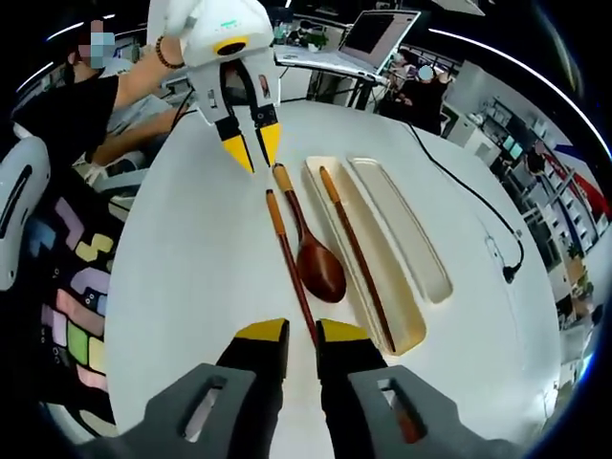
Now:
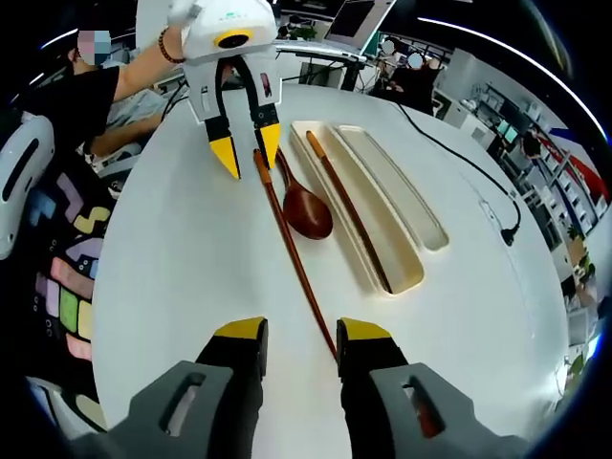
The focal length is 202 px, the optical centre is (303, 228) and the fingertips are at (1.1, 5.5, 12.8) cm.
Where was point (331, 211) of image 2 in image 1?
[344, 269]
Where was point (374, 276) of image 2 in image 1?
[379, 336]
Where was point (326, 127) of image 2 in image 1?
[340, 163]
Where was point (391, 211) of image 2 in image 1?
[400, 263]
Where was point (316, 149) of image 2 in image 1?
[329, 191]
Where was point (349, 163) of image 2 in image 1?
[362, 208]
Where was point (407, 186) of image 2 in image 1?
[418, 231]
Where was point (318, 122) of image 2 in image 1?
[333, 158]
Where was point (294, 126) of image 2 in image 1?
[307, 162]
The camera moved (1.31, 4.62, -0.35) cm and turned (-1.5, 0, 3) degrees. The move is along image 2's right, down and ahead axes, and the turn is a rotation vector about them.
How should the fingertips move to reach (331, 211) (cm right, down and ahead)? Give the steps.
In image 1: (344, 269)
Lens distortion: small
Without the rotation = (344, 269) rotated by (1.5, 0, -3) degrees = (346, 261)
Parallax in y = 261 - 211 = 50 px
Pixels from centre = 261 - 228 = 33 px
Depth = (focal length · move down - pixels from centre · move ahead) / parallax = (202 · 4.62 - 33 · (-0.35)) / 50 = (933.24 - (-11.55)) / 50 = 944.79 / 50 = 18.9 cm
Right of the camera = (x - centre x) · depth / focal length = (331 - 303) · 18.9 / 202 = 2.6 cm
Down from the camera = (y - centre y) · depth / focal length = (211 - 228) · 18.9 / 202 = -1.6 cm
Offset = (right, down, depth) - fingertips = (2.6, -1.6, 18.9) - (1.1, 5.5, 12.8) = (1.5, -7.1, 6.1) cm
Between the fingers? no
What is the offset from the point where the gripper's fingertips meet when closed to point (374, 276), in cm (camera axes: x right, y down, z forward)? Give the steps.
In image 1: (379, 336)
Lens distortion: too large to triangulate
Depth by eye ≈ 13.5 cm
Right of the camera ≈ 5.1 cm
Down from the camera ≈ 3.4 cm
Offset = (right, down, depth) - fingertips = (5.1, 3.4, 13.5) - (1.1, 5.5, 12.8) = (4.0, -2.1, 0.7) cm
Between the fingers? no
